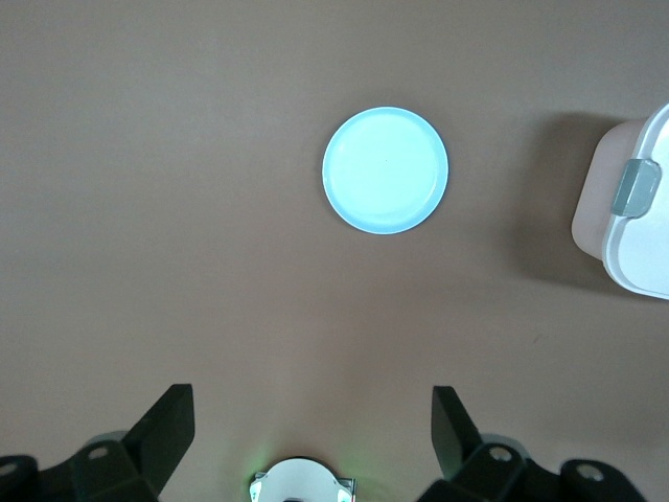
Input: Given 40 inches, is the pale blue round plastic plate at 385,168 nearer the camera than that? Reply YES or NO.
Output: YES.
Input: What's the z-distance of pixel 606,316 from the camera? A rough figure will do. Don't use digits.
Output: Twenty-six inches.
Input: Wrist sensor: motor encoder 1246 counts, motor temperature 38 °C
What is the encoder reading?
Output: 1246 counts
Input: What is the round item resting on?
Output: A plain greyish-brown surface
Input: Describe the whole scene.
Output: A pale blue round plate lies on a plain greyish-brown surface, with a white clip-lid container partly in view at the right. Two black gripper fingers reach in from the bottom corners, and a white rounded part with a faint green glow sits between them.
Input: Let me know the depth of pixel 39,338. A rough figure will do. Don't use digits.
Output: Twenty-eight inches.
Input: Say the depth of pixel 144,397. A rough figure will do. Don't use digits.
Output: Twenty-nine inches.
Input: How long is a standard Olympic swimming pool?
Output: 50 metres
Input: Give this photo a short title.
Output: Pale Blue Plate and Clip-Lid Container
